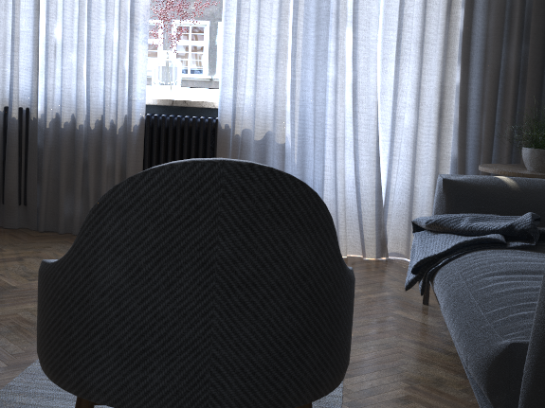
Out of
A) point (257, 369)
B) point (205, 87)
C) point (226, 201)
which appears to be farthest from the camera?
point (205, 87)

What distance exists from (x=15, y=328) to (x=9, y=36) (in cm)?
247

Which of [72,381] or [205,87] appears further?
[205,87]

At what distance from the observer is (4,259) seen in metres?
4.21

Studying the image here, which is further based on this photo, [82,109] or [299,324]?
[82,109]

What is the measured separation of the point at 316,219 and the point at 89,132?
11.9ft

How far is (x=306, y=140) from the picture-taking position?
15.7 ft

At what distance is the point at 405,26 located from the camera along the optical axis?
182 inches

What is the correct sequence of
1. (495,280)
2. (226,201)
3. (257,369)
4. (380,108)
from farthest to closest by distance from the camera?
(380,108), (495,280), (257,369), (226,201)

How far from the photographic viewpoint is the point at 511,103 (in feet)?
15.2

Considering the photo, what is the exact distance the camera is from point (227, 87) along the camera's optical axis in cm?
481

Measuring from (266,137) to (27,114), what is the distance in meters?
1.45

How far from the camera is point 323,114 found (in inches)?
186

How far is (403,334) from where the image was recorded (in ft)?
10.9

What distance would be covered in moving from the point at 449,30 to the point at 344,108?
2.31 ft

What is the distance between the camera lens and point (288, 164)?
15.9ft

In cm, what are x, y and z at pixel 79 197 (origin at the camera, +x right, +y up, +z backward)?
(-115, 4, -495)

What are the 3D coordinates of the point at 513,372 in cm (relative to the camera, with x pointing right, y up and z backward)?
(53, -37, -187)

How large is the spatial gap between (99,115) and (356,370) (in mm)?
2666

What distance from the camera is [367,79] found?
15.4 ft

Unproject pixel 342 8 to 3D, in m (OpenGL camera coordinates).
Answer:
(0.39, 1.08, -4.63)

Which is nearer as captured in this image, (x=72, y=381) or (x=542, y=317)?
(x=72, y=381)

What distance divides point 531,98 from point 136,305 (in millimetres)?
3663
